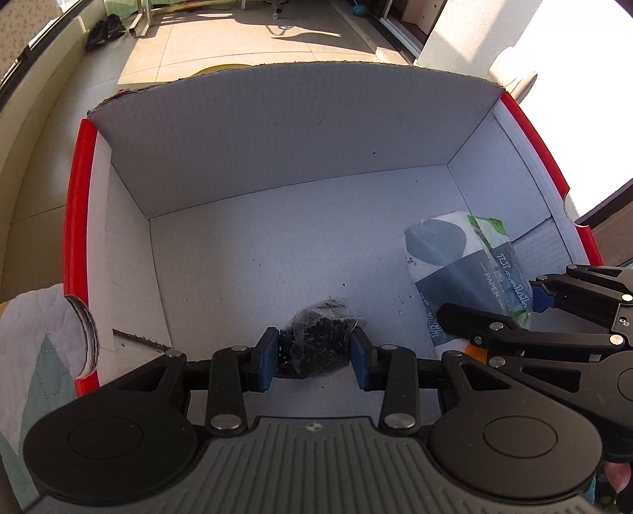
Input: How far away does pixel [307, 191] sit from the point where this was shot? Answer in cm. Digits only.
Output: 22.3
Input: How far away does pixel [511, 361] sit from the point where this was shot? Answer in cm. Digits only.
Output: 9.1
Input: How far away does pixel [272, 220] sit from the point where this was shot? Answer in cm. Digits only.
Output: 21.0
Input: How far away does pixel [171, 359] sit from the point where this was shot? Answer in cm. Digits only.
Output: 9.2
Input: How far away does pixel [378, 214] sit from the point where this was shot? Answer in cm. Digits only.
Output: 22.7
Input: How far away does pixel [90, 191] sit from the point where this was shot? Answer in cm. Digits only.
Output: 9.7
